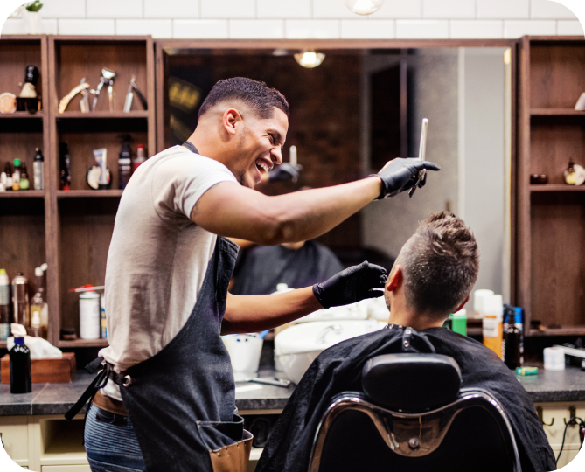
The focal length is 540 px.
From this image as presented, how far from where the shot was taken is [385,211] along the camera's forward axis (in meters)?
2.80

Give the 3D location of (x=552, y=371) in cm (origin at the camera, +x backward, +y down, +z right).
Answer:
(-249, 63, 121)

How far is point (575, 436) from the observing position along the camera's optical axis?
2.26 meters

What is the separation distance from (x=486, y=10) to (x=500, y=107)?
489mm

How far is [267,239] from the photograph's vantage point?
3.35 feet

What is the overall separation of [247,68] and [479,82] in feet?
3.85

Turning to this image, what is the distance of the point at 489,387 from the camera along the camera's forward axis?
138 centimetres

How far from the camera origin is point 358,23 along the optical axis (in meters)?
2.64

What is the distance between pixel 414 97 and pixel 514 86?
1.59 ft

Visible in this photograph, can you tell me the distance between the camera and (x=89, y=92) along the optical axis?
2.56 m

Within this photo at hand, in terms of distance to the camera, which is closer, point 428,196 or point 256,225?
point 256,225

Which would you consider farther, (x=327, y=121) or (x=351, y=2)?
(x=327, y=121)

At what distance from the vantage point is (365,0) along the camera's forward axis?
7.95ft

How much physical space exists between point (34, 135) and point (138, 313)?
5.95 ft

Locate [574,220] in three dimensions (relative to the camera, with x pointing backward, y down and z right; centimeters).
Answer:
(-275, -8, 145)

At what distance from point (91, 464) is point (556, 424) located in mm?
1860

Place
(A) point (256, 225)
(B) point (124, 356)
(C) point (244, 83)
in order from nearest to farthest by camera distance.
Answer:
1. (A) point (256, 225)
2. (B) point (124, 356)
3. (C) point (244, 83)

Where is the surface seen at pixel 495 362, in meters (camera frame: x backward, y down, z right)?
(-1.44, 0.34, 0.54)

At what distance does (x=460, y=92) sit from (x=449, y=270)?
1.69m

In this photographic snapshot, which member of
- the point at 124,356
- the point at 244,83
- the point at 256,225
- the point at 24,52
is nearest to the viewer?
the point at 256,225

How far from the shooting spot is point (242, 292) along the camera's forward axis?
8.96ft

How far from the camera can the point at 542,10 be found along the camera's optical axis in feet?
8.88

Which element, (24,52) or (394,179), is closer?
(394,179)
